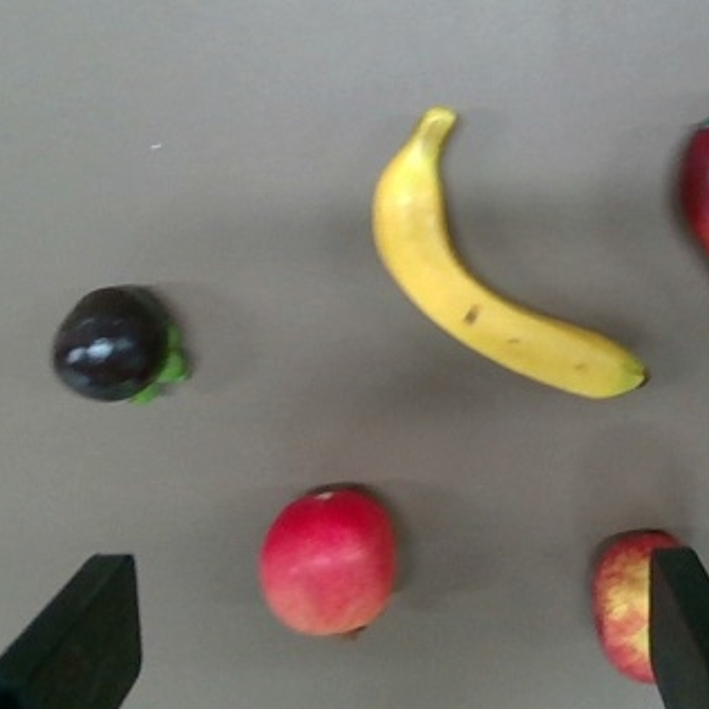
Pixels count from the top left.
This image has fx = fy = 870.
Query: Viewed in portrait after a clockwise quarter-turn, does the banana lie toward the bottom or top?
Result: bottom
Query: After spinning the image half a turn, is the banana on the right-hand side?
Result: no
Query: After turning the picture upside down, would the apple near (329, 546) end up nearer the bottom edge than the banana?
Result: no
